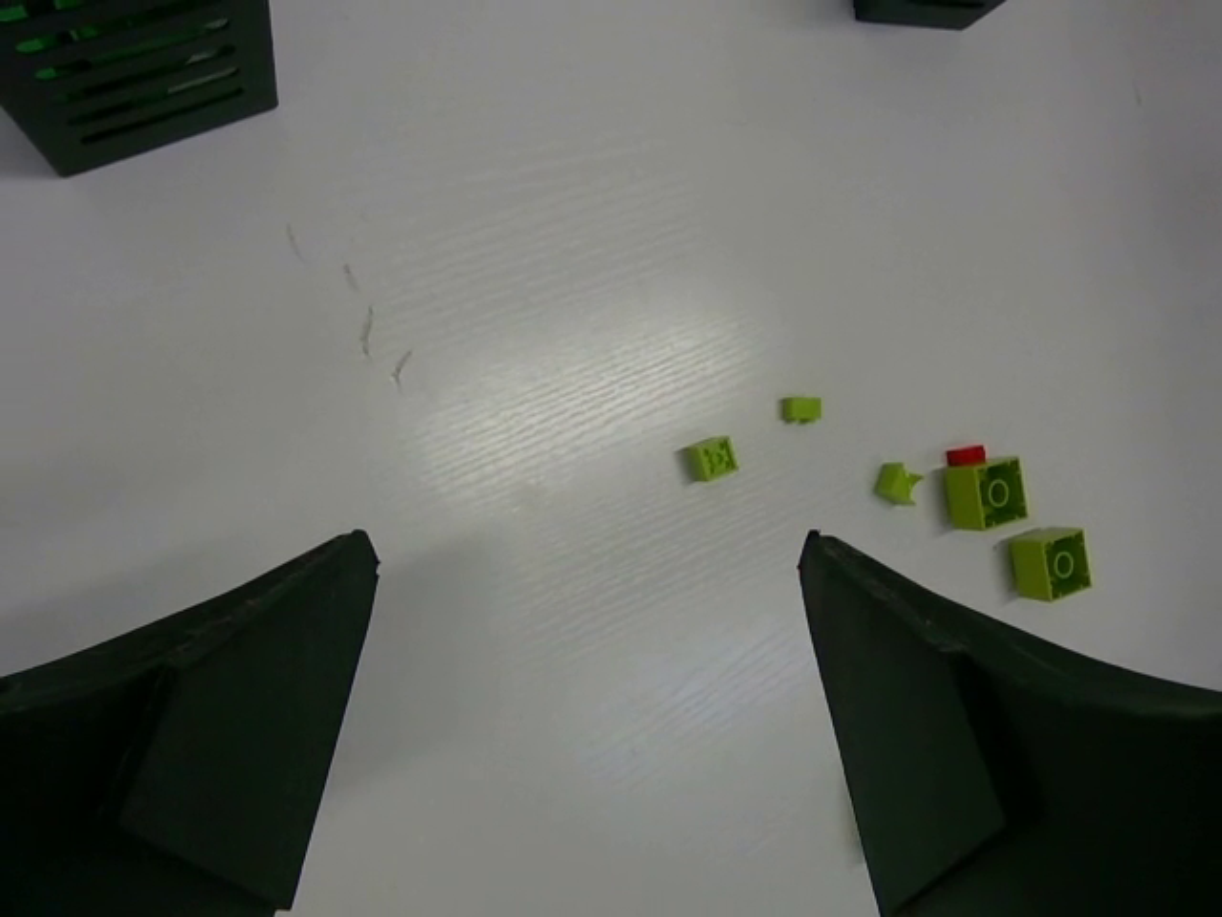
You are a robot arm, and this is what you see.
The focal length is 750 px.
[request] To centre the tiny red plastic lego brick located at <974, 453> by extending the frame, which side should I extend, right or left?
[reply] right
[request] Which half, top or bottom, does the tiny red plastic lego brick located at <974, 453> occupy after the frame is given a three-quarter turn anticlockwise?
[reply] bottom
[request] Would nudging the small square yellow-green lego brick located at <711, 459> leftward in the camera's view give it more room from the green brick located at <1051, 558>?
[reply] yes
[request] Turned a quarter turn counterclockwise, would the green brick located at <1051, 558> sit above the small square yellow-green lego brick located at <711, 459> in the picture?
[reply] yes
